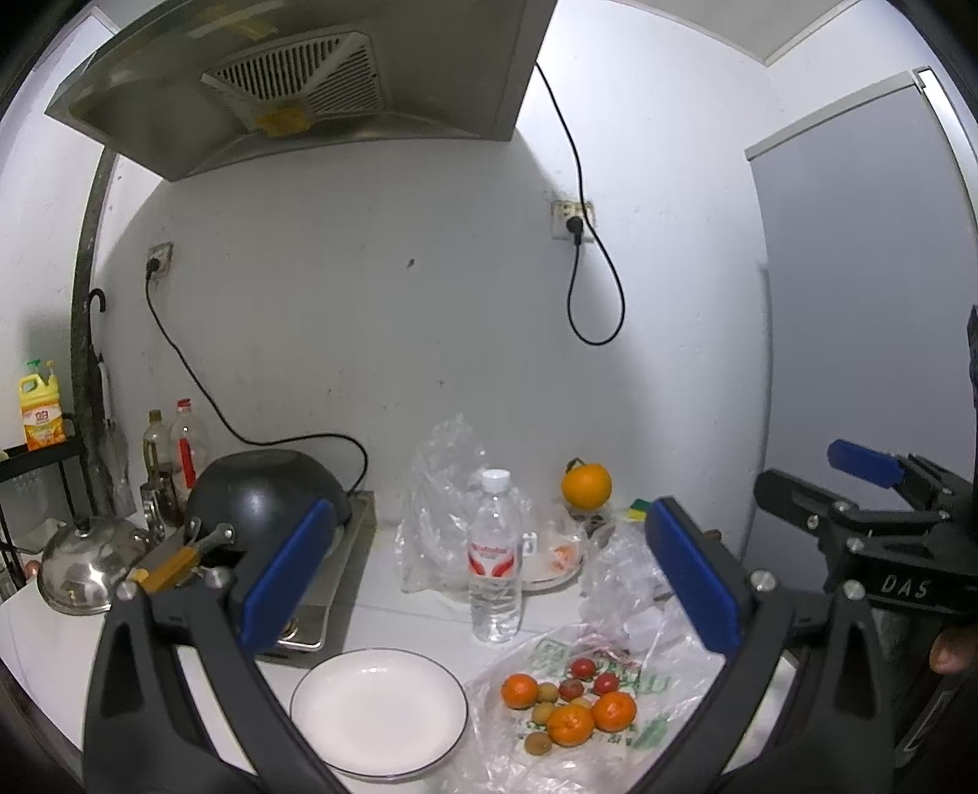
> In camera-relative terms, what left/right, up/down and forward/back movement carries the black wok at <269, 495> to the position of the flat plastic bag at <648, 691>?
Right 49.5 cm, down 17.9 cm and back 18.3 cm.
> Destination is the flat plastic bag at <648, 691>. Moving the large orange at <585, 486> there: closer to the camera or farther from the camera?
Closer.
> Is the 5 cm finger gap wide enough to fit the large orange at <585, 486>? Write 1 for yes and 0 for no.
0
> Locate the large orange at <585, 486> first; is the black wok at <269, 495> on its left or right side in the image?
Left.
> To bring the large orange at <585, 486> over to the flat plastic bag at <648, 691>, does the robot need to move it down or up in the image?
Down.
